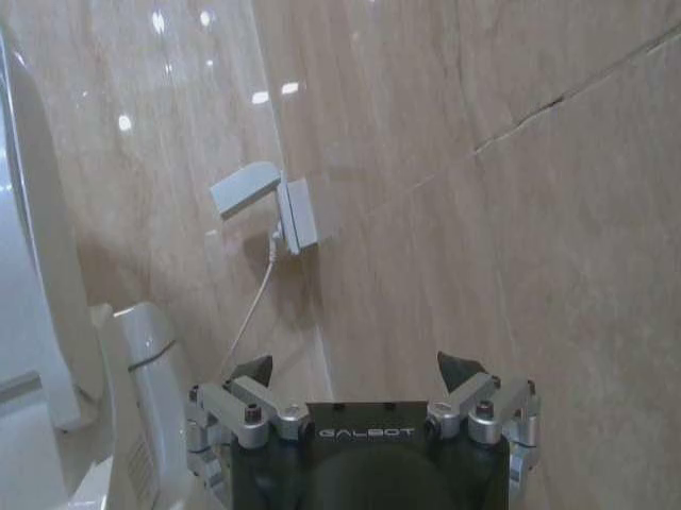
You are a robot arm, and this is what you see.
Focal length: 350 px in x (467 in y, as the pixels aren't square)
Measured in 3D, the distance from the spot at column 595, row 143 to the spot at column 500, row 131 is 5.6cm.
Measured in 3D, the distance from the spot at column 25, row 318 to the spot at column 161, row 405 is 21.4cm.
Measured in 3D, the distance from the spot at column 402, row 228 to the spot at column 371, row 72 is 11.5cm.
Seen from the camera, the spot at column 500, row 131 lies at a depth of 20.5cm.
The spot at column 402, row 228 lies at roughly 33.0cm from the camera.
